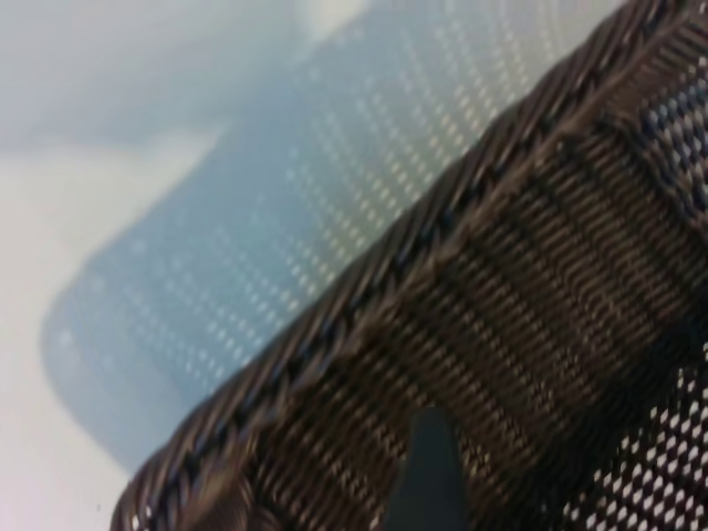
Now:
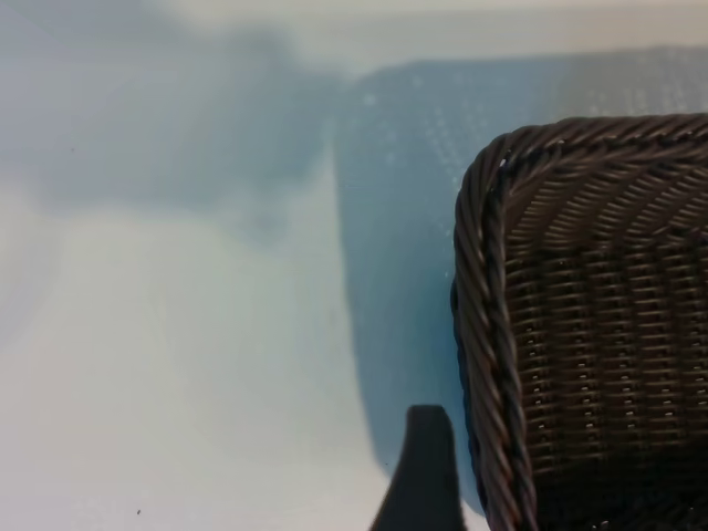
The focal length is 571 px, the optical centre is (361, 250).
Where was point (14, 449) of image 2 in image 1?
out of view
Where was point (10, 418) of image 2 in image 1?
out of view
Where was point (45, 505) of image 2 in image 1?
[39, 479]
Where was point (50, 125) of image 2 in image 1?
out of view
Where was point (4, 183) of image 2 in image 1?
out of view
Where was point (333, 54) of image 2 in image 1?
out of view
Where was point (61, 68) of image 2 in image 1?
out of view
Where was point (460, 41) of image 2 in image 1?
out of view
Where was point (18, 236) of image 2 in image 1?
out of view
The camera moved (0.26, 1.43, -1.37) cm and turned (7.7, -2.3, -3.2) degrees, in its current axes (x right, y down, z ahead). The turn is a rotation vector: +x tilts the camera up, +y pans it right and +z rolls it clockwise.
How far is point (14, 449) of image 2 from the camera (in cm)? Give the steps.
Match in image 1: out of view, so can't triangulate
Depth ≈ 28.2 cm
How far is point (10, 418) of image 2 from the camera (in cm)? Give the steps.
Match in image 1: out of view, so can't triangulate
Depth ≈ 28.4 cm
